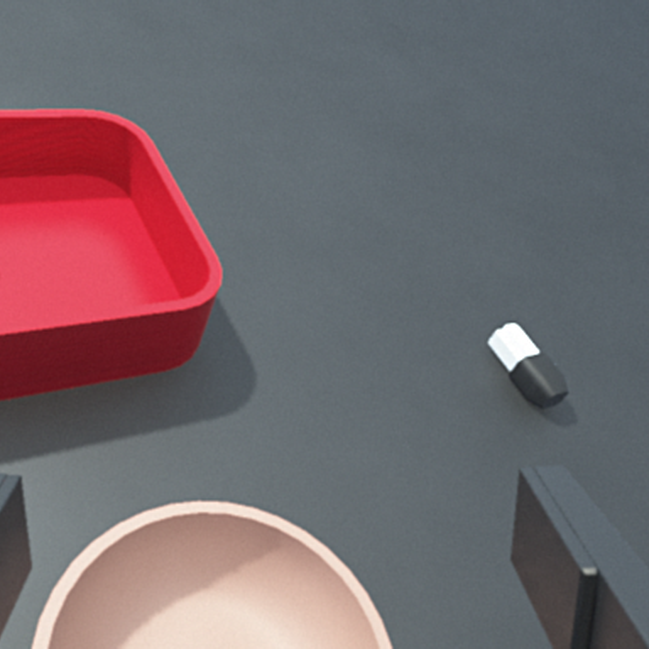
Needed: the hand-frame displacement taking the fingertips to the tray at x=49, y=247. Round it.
Looks like 3in left, 0in up and 6in forward.
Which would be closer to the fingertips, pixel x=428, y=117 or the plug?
Closest is the plug.
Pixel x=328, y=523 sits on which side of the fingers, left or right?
Right, as far as I can tell.
